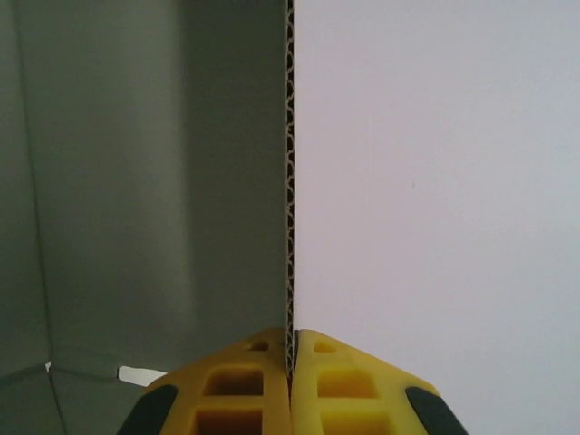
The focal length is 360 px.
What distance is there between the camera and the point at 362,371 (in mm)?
70

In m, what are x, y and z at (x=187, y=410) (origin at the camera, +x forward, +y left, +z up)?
(0.057, 0.017, -0.032)

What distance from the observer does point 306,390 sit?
0.063 m

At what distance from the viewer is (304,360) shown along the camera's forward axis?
0.073 meters

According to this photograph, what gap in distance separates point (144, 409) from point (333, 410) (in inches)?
1.23

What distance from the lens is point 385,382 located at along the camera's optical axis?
0.214 feet

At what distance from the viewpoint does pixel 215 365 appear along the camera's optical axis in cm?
7.2

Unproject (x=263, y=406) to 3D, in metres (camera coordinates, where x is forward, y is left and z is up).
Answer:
(0.059, 0.005, -0.032)

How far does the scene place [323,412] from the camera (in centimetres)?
5.7

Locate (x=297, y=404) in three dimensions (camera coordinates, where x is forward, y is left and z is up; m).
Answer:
(0.059, -0.001, -0.032)

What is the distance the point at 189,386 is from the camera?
0.210 feet

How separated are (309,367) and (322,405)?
0.012m

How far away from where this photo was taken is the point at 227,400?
60 mm

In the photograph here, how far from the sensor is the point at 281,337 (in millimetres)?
84
